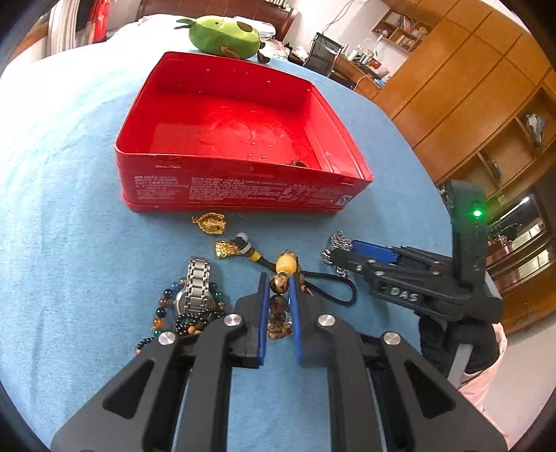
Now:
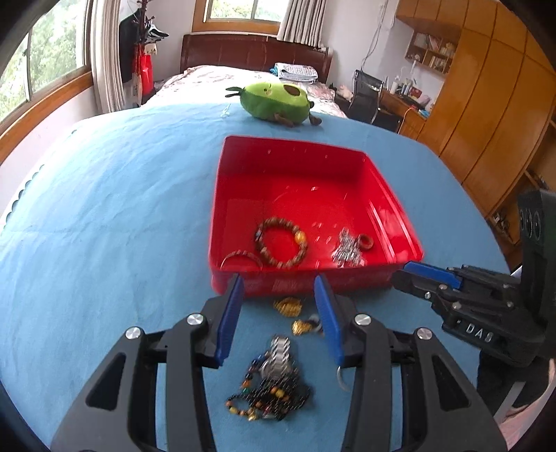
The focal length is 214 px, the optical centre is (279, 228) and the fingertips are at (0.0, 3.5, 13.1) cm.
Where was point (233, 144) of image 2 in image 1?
[170, 59]
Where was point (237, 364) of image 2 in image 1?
[147, 296]
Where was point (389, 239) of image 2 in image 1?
[332, 162]
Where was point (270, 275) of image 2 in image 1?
[186, 172]
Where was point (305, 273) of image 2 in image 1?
[230, 177]
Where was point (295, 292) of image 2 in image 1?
[218, 206]
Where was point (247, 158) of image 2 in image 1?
[184, 74]
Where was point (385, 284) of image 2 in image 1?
[325, 211]
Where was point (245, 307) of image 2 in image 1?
[158, 222]
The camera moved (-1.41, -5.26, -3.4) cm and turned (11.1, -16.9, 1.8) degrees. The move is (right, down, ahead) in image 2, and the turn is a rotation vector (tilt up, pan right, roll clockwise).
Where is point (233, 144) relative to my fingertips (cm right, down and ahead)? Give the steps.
In image 1: (170, 59)
Lens distortion: too large to triangulate
Depth: about 29.7 cm
Right of the camera: about -6.8 cm
Down from the camera: about -12.5 cm
From the fingertips = (right, down, depth) - fingertips = (-6.8, -12.5, 29.7) - (0.0, 3.5, 13.1) = (-6.8, -16.0, 16.6) cm
If I closed now, would that point be between the fingertips? no
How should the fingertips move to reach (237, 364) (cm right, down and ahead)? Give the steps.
In image 1: (147, 296)
Lens distortion: too large to triangulate
Depth: about 17.1 cm
Right of the camera: about -4.0 cm
Down from the camera: about 12.9 cm
From the fingertips = (right, down, depth) - fingertips = (-4.0, 12.9, 17.1) - (0.0, 3.5, 13.1) = (-4.0, 9.4, 4.0) cm
If I closed now, would that point be between the fingertips? no
